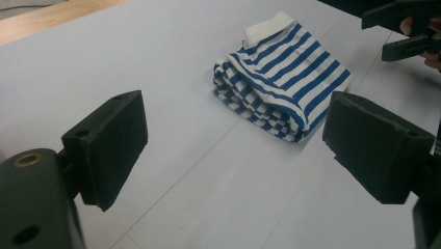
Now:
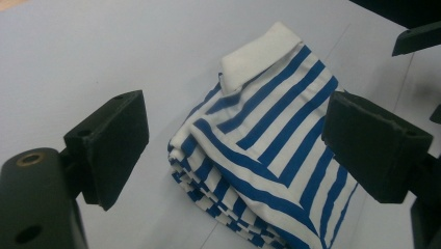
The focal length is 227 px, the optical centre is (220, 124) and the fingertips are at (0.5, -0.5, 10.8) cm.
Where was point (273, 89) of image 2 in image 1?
[277, 48]
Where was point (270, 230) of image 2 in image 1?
[275, 114]
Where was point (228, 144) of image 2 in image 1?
[249, 69]
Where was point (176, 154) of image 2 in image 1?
[220, 68]
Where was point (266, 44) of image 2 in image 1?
[273, 21]
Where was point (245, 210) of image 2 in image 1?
[261, 104]
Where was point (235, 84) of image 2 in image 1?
[253, 41]
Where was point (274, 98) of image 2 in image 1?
[278, 52]
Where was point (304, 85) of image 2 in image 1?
[297, 45]
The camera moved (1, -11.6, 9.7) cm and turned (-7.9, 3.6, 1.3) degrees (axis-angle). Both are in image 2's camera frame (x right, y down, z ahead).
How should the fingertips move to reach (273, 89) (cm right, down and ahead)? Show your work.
Same point in image 1: (277, 48)
Lens distortion: small
Without the rotation = (277, 48) rotated by (7.9, -3.6, -1.3) degrees = (263, 11)
Shift in y = 11 - 89 = -78 px
Pixels from centre = 11 - 124 = -113 px
Depth = (focal length × move down - pixels from centre × move ahead) / shift = (227 × (-11.6) - (-113) × 9.7) / (-78) = (-2633.2 - (-1096.1)) / (-78) = -1537.1 / (-78) = 19.7 cm
Right of the camera = (x - centre x) × depth / focal length = (273 - 220) × 19.7 / 227 = 4.6 cm
Down from the camera = (y - centre y) × depth / focal length = (89 - 124) × 19.7 / 227 = -3.0 cm
Offset = (right, down, depth) - fingertips = (4.6, -3.0, 19.7) - (0.5, -0.5, 10.8) = (4.1, -2.5, 8.9) cm
Would the fingertips close on that exact spot? no
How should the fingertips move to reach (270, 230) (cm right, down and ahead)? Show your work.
Same point in image 1: (275, 114)
Lens distortion: small
Without the rotation = (275, 114) rotated by (7.9, -3.6, -1.3) degrees = (260, 81)
Shift in y = 81 - 230 = -149 px
Pixels from centre = 81 - 124 = -43 px
Depth = (focal length × move down - pixels from centre × move ahead) / shift = (227 × (-11.6) - (-43) × 9.7) / (-149) = (-2633.2 - (-417.1)) / (-149) = -2216.1 / (-149) = 14.9 cm
Right of the camera = (x - centre x) × depth / focal length = (270 - 220) × 14.9 / 227 = 3.3 cm
Down from the camera = (y - centre y) × depth / focal length = (230 - 124) × 14.9 / 227 = 7.0 cm
Offset = (right, down, depth) - fingertips = (3.3, 7.0, 14.9) - (0.5, -0.5, 10.8) = (2.8, 7.5, 4.1) cm
Would the fingertips close on that exact spot? no
